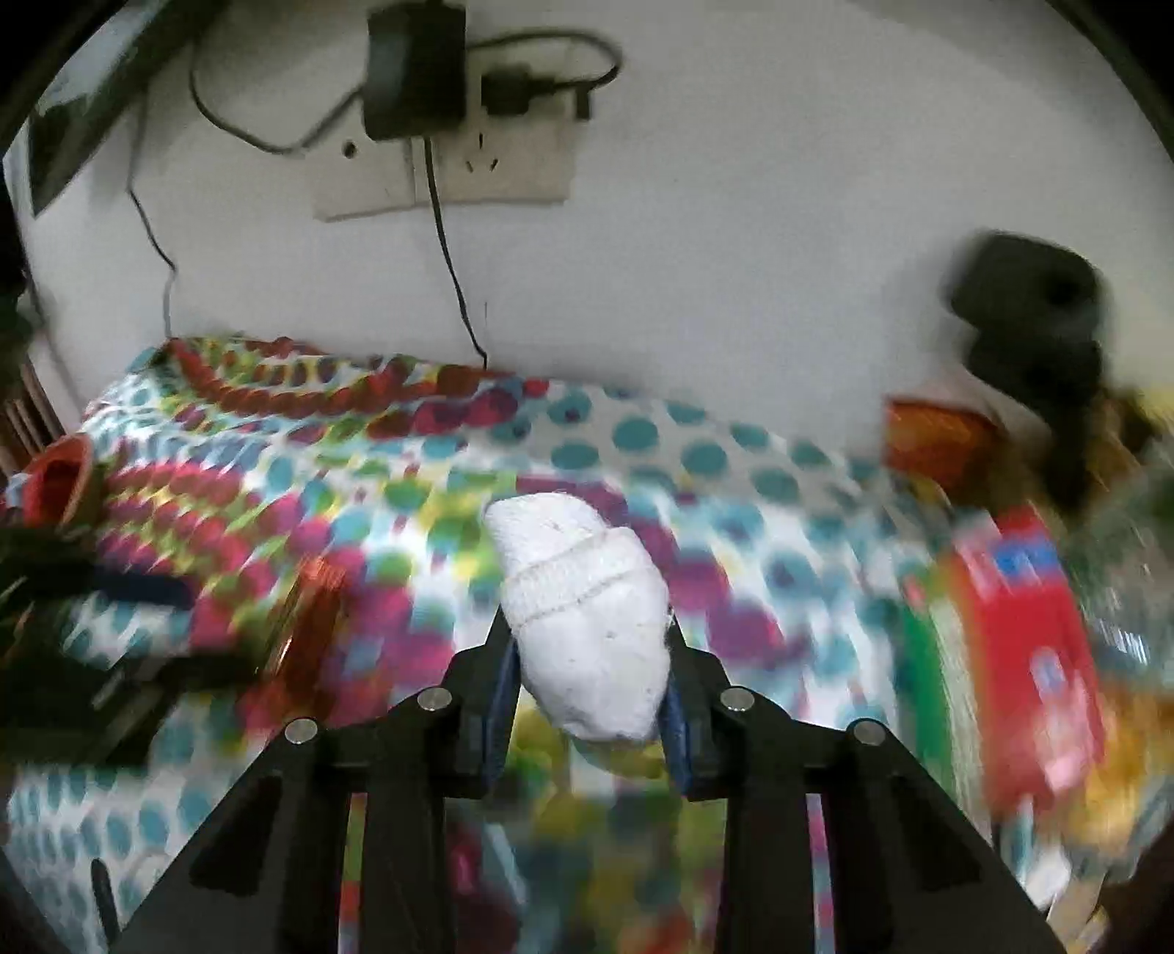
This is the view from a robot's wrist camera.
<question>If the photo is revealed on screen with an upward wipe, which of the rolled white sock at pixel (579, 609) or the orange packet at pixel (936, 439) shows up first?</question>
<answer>the rolled white sock</answer>
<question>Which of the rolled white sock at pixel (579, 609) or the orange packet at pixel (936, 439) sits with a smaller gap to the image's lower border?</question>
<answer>the rolled white sock</answer>
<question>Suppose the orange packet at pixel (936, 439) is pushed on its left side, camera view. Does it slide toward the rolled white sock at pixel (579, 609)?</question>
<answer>no</answer>
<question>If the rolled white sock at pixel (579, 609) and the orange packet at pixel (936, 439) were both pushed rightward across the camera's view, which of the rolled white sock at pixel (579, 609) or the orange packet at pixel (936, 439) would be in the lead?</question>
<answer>the orange packet</answer>
